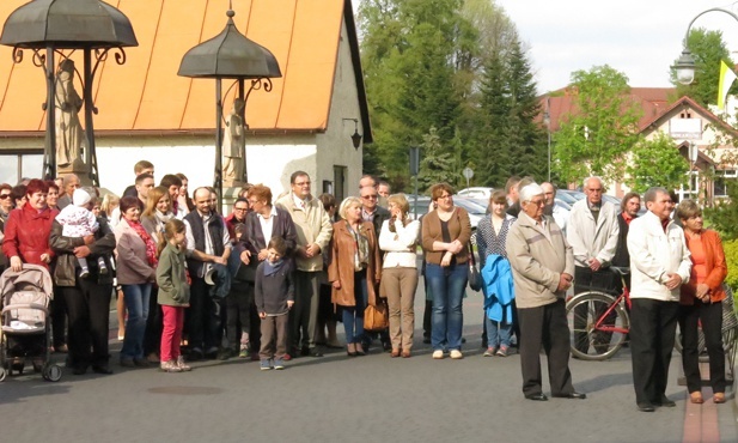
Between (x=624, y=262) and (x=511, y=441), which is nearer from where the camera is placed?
(x=511, y=441)

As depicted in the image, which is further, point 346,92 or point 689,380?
point 346,92

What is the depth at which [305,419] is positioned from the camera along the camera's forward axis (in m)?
11.3

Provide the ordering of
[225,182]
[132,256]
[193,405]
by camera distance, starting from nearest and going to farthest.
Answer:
[193,405], [132,256], [225,182]

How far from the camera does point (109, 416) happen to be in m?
11.4

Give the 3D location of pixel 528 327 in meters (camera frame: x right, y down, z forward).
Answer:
(1.35, 0.90, 12.63)

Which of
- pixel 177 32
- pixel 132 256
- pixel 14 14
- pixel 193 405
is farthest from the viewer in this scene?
pixel 177 32

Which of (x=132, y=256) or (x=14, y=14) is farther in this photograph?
(x=14, y=14)

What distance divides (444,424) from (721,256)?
2.98 m

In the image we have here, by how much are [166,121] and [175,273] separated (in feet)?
87.9

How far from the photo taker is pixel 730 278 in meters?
17.2

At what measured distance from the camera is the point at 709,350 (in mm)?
12344

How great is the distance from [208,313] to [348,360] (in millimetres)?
1572

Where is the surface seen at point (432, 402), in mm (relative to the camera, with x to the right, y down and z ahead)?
(523, 1495, 12312)

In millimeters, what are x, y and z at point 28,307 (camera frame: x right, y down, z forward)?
(-3066, 769, 13422)

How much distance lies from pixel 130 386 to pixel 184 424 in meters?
2.49

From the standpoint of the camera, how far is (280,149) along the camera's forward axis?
40.9 metres

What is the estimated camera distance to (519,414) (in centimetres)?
1159

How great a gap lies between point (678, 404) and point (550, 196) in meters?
4.70

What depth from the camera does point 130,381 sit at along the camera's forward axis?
45.1 ft

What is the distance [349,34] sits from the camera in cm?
4434

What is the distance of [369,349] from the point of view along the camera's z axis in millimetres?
16984

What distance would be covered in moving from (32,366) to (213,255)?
2260mm
